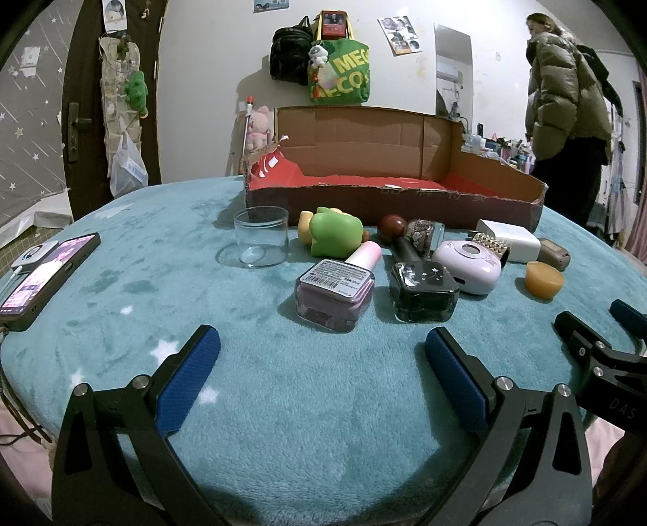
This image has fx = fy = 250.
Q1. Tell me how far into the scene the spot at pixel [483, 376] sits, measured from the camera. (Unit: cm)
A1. Close to 6.4 centimeters.

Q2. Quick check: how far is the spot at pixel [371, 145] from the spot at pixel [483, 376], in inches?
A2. I get 17.6 inches.

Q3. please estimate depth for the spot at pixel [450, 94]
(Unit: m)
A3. Approximately 1.167 meters.

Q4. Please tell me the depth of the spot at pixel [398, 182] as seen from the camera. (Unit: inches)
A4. Estimated at 17.0 inches.

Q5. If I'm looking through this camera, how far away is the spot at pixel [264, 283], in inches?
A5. Close to 6.0 inches.

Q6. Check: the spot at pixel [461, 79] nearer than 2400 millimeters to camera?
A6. Yes.

